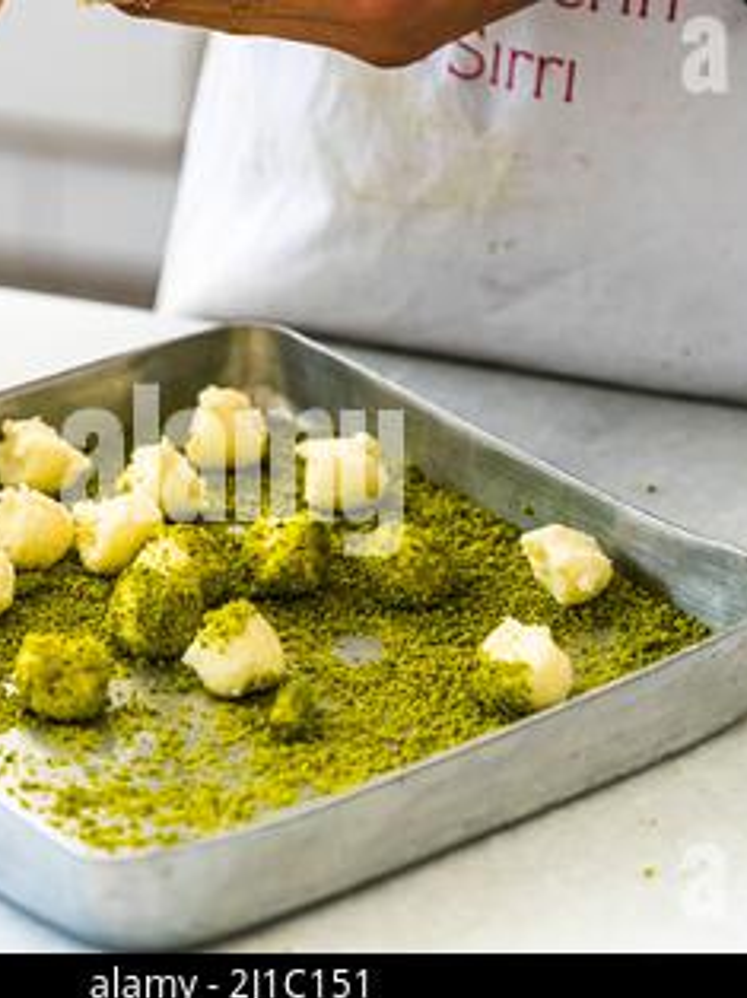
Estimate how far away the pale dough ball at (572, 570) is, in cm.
116.0
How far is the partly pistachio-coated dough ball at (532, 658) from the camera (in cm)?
107.2
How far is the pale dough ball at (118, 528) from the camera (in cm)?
119.1
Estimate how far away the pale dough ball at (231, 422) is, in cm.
129.3
